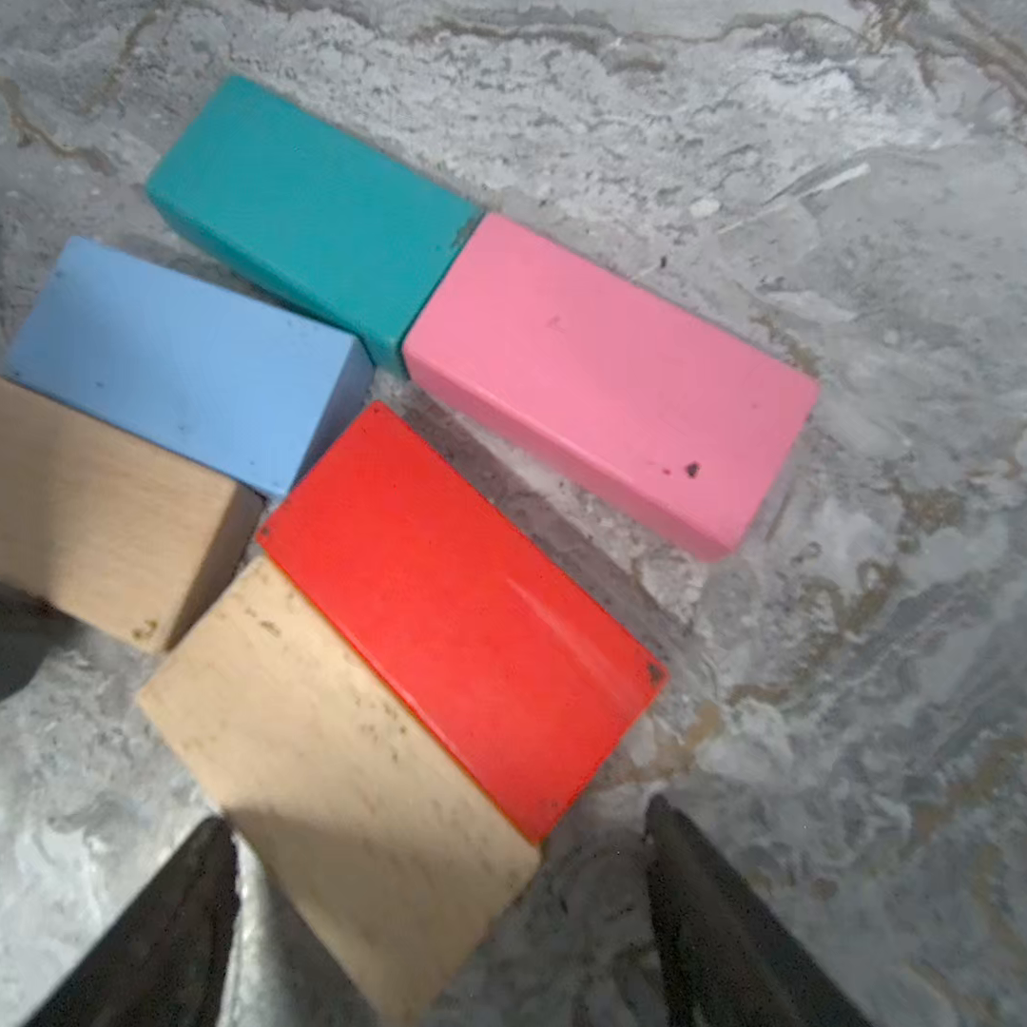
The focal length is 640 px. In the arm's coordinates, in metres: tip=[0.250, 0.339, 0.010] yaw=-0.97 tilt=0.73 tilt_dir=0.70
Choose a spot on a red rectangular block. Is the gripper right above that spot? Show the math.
Red rectangular block: pixel (458, 613)
Spot straight below the gripper: (450, 853)
Gap right in the picture ≈ 0.001 m
Gap up in the picture ≈ 0.032 m
Picture right, in the arm's axes = (cos(yaw), sin(yaw)) = (cos(-0.97), sin(-0.97)) = (0.565, -0.825)
Picture up, in the arm's axes = (-sin(yaw), cos(yaw)) = (0.825, 0.565)
Move = gap right × picture right + gap up × picture up = 0.001 × (0.565, -0.825) + 0.032 × (0.825, 0.565) = (0.027, 0.017) m
New position = tip + move = (0.250, 0.339) + (0.027, 0.017) = (0.277, 0.356) m
Distance to move = √(0.027² + 0.017²) = 0.032 m
Lined up (within 0.02 m)? 0.032 ≥ 0.02, so no
